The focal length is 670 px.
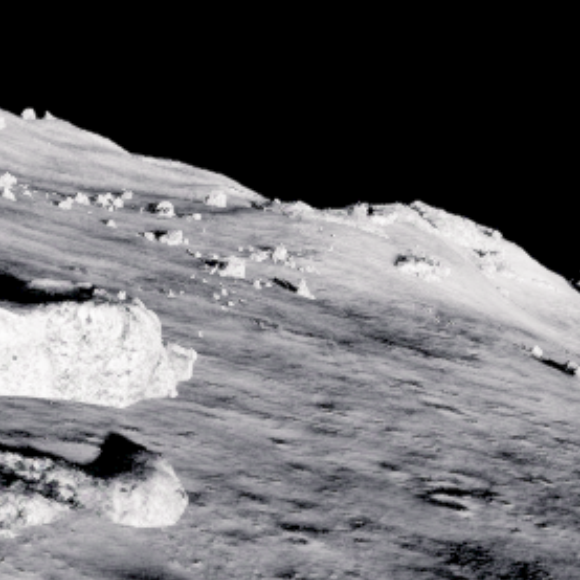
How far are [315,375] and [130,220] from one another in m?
46.1

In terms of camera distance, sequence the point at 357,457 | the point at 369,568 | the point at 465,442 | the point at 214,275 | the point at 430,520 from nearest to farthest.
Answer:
1. the point at 369,568
2. the point at 430,520
3. the point at 357,457
4. the point at 465,442
5. the point at 214,275

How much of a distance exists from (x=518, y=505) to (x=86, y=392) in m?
11.4

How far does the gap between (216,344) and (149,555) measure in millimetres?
17135

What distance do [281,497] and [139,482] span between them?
3.46 meters

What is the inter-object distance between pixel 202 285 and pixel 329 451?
24.0 meters

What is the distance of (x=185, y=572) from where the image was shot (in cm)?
894

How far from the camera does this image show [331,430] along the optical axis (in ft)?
64.1

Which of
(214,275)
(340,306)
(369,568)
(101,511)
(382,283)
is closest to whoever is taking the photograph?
(101,511)

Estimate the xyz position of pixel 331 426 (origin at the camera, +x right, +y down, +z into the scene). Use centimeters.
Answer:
(115, 404, 2004)

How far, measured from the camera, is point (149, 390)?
16087 mm

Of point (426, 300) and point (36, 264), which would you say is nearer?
point (36, 264)

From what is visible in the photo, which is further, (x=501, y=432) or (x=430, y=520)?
(x=501, y=432)

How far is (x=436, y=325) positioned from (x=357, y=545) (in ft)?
168

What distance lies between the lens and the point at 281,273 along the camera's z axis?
6296 centimetres

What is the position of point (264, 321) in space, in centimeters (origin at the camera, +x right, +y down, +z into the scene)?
(-142, 165, 3439)

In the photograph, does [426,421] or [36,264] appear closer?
[426,421]

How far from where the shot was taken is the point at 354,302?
59596mm

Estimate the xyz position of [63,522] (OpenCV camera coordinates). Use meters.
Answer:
(-3.13, 3.20, 8.99)

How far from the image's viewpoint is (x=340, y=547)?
38.1 ft

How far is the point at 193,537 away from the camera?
1000cm

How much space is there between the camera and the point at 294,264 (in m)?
67.9

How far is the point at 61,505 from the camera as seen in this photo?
9.29 meters
